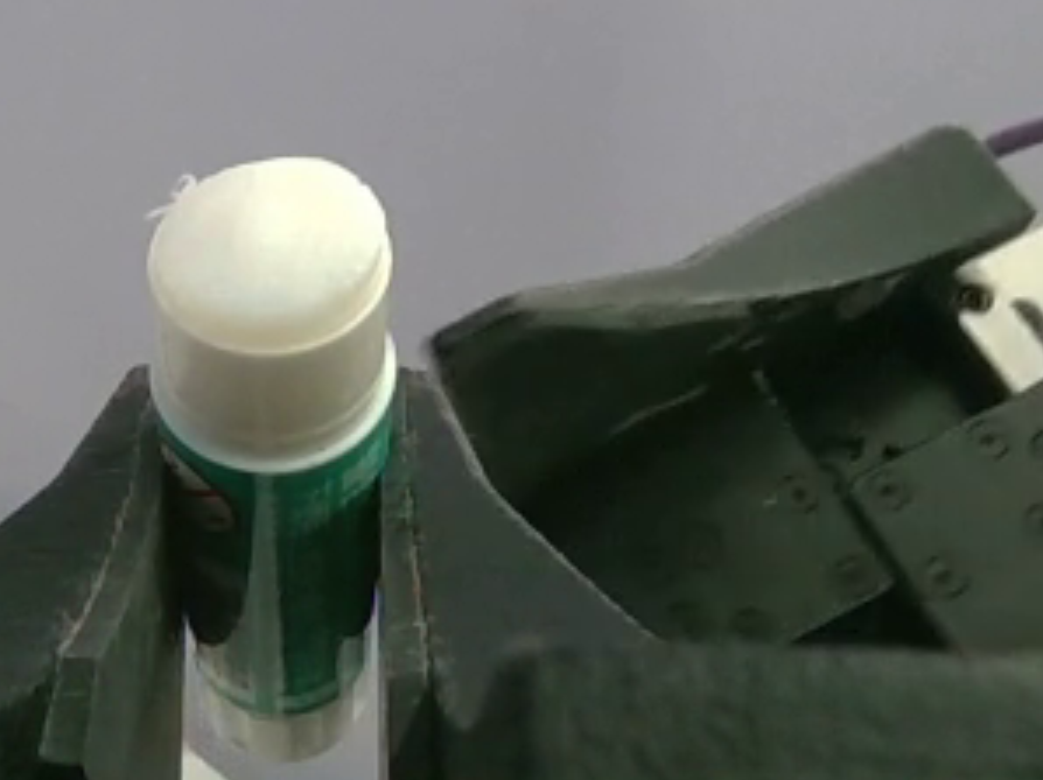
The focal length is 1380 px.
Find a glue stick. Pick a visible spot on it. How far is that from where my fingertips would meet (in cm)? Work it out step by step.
Where the fingertips would meet: at (292, 400), depth ≈ 14.9 cm
Glue stick: at (267, 253), depth ≈ 10.1 cm
Forward = object depth - fingertip depth = 10.1 - 14.9 = -4.8 cm
Right of the fingertips ≈ 0.0 cm
Down from the fingertips ≈ -1.7 cm
Total distance = √(forward² + right² + down²) = √((-4.8)² + 0.0² + (-1.7)²) = 5.1 cm
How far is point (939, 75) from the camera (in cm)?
69.7
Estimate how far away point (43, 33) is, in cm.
81.4
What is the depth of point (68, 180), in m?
0.824
